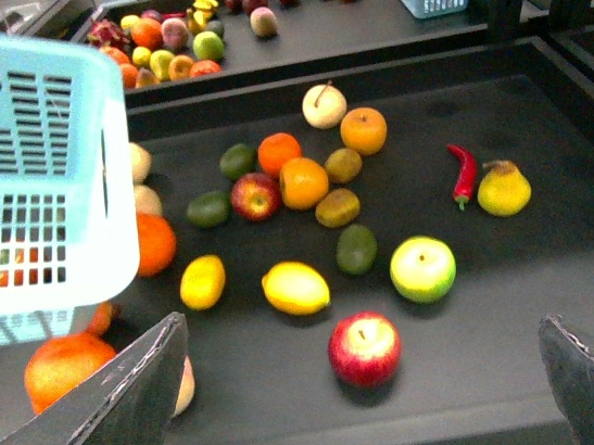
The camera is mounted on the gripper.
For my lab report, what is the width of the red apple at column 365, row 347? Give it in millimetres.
81 mm
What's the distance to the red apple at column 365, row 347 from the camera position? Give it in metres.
0.473 m
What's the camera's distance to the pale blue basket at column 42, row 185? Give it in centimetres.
56.3 cm
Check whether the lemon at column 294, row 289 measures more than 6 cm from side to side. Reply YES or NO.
YES
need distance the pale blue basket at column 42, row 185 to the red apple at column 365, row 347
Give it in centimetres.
46.4 cm
